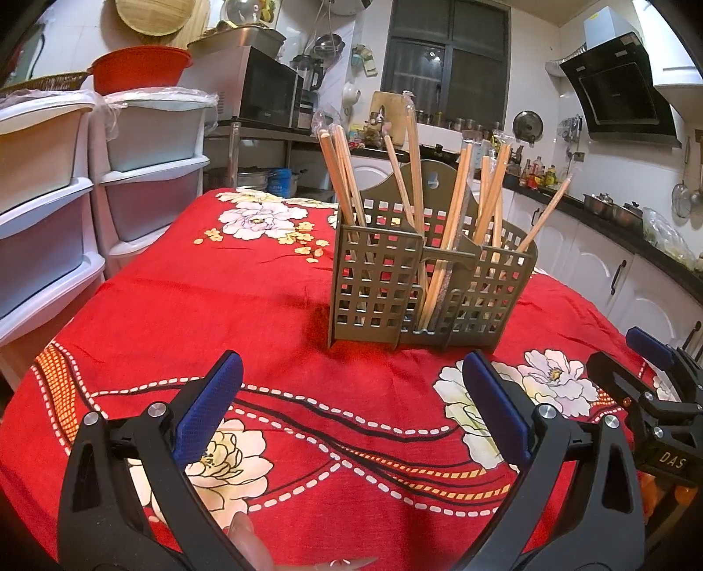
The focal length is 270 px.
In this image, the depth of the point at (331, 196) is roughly 179 cm.
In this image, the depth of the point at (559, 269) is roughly 98 cm.
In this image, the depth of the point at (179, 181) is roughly 55 cm.
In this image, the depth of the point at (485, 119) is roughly 187 cm.
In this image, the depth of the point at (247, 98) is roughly 66 cm.
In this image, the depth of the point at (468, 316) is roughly 23 cm.
